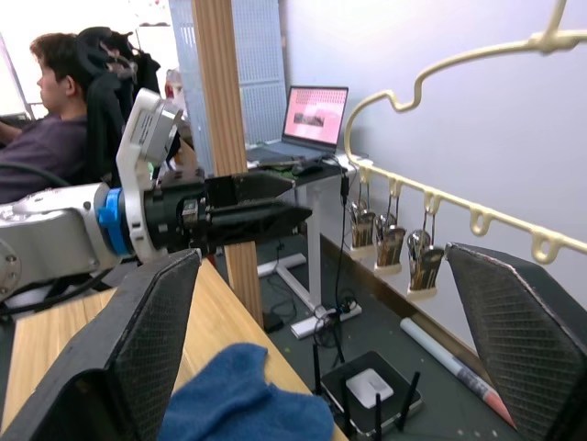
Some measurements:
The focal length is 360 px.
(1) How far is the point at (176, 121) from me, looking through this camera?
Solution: Somewhere near 237 mm.
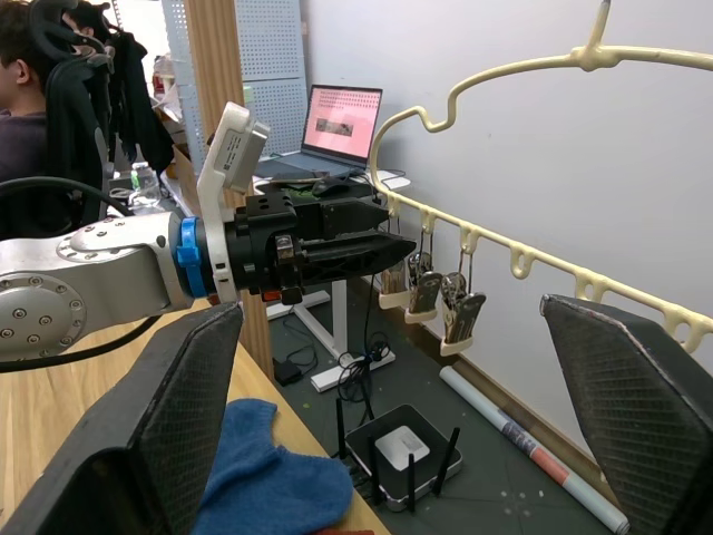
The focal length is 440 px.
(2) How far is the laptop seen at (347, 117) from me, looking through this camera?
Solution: Somewhere near 1237 mm.
